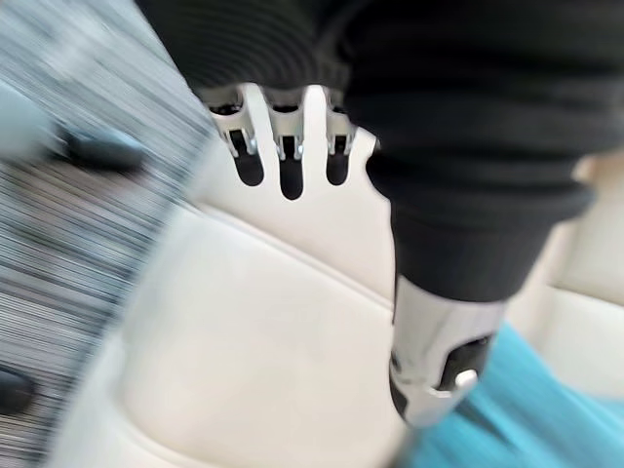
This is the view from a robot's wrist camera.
I want the one farther from the camera, the surface at column 460, row 355 or the surface at column 77, row 159. Reply in plain English. -> The surface at column 77, row 159 is farther.
Quick one: depth of the surface at column 426, row 22? Reply in plain English. -> About 4.3 centimeters.
When you look at this picture and think about how far things are from the camera, which would you say is nearer, the surface at column 193, row 30 or the blue cushion located at column 516, row 425? Reply in plain English. -> I'd say the surface at column 193, row 30.
Can you tell me which is farther away, the surface at column 481, row 352 or the surface at column 28, row 317? Reply in plain English. -> It would be the surface at column 28, row 317.
